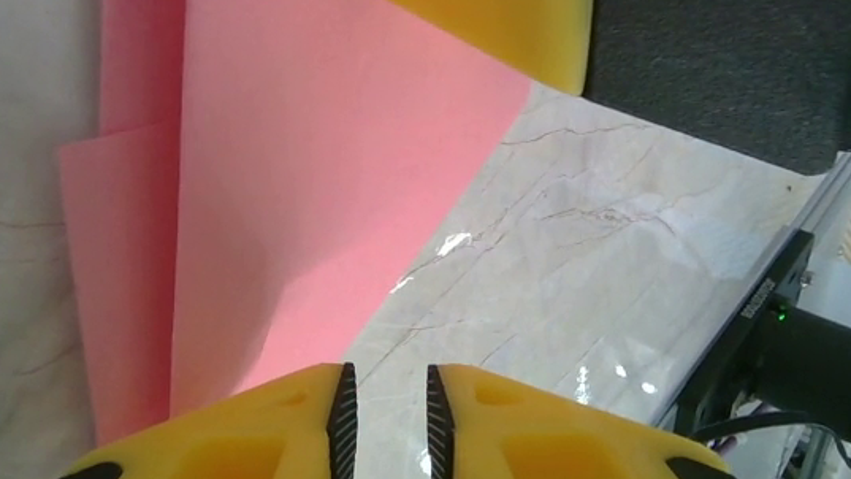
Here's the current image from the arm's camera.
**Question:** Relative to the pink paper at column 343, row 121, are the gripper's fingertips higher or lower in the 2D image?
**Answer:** The gripper's fingertips are lower in the 2D image.

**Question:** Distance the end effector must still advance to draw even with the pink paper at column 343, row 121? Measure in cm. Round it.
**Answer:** 3 centimetres.

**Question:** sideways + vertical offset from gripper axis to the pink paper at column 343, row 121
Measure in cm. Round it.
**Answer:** Left by 1 centimetre; up by 3 centimetres.

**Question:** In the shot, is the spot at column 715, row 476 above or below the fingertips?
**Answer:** In the shot, the spot at column 715, row 476 is below the fingertips.

